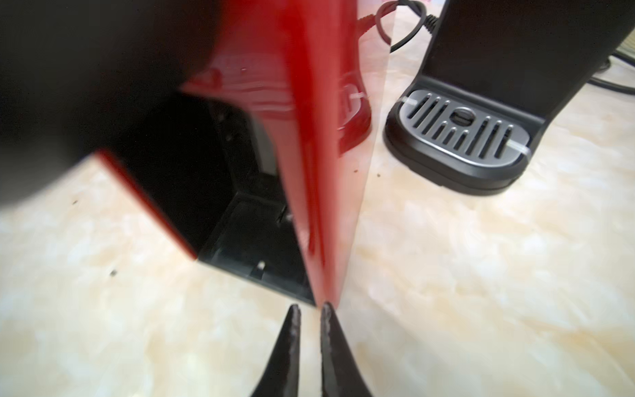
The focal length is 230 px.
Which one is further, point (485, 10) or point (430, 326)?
point (485, 10)

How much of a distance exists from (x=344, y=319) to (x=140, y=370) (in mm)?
114

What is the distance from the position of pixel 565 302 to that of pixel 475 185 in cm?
8.2

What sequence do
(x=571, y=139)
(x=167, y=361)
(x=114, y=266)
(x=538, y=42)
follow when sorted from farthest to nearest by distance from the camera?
(x=571, y=139) > (x=538, y=42) > (x=114, y=266) > (x=167, y=361)

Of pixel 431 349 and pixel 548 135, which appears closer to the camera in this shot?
pixel 431 349

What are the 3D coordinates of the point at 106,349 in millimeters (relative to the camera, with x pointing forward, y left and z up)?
(129, 120, -80)

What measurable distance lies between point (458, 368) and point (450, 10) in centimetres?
24.6

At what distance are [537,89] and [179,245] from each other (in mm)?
296

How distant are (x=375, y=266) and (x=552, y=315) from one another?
104 millimetres

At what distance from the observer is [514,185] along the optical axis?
0.198 meters

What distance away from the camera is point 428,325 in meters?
0.139

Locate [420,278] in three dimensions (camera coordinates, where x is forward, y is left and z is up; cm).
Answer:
(15.3, -6.7, -4.8)

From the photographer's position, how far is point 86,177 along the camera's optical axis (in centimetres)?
19.5

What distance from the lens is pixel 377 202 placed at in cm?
18.6

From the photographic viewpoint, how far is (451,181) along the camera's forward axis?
187mm

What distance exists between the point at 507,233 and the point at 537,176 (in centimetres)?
7.4

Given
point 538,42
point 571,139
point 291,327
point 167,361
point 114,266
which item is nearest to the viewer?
point 291,327

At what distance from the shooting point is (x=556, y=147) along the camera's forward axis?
0.225m

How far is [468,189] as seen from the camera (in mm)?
185

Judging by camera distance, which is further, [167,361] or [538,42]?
[538,42]

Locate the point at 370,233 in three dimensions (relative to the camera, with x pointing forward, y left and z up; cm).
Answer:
(17.0, -3.8, -2.4)

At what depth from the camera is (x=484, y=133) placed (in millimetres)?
197

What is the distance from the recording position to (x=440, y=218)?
7.02 inches
